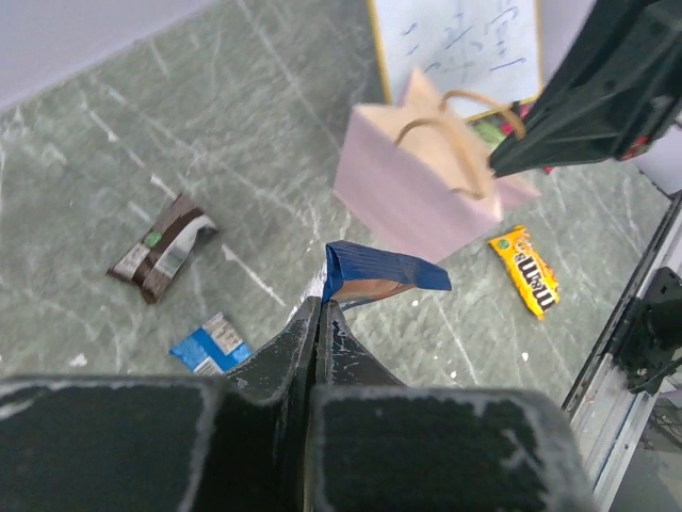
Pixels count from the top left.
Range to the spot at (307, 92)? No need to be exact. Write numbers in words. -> fifty-seven centimetres
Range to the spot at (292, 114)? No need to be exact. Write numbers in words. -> fifty-five centimetres
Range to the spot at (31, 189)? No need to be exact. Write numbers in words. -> forty-four centimetres
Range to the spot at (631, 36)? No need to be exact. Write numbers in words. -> twenty-two centimetres
